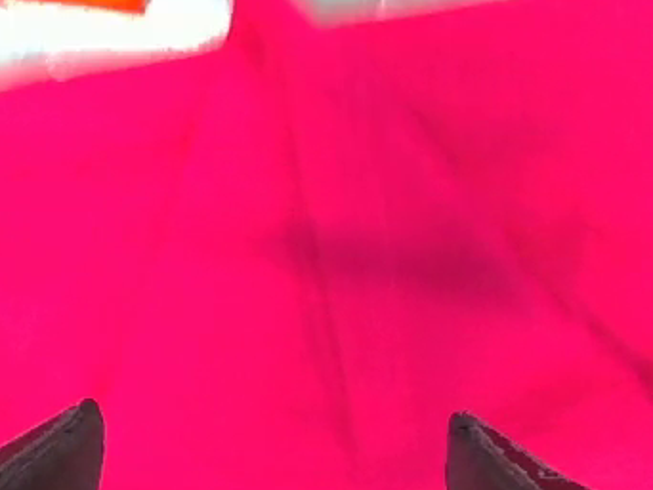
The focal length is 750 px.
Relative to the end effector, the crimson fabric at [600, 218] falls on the right.
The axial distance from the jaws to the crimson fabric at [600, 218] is 10.8cm.
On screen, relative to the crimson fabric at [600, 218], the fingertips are lower.
